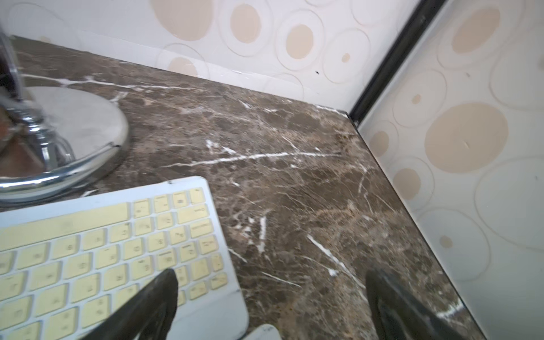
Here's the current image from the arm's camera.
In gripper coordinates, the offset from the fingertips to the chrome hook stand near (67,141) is 20 cm to the left, 3 cm up and 11 cm forward.
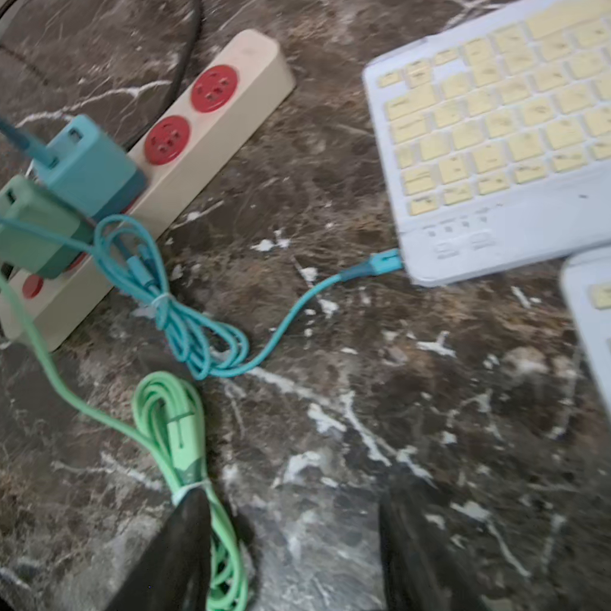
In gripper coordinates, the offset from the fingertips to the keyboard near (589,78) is 15 cm to the right, 8 cm up and 16 cm forward.
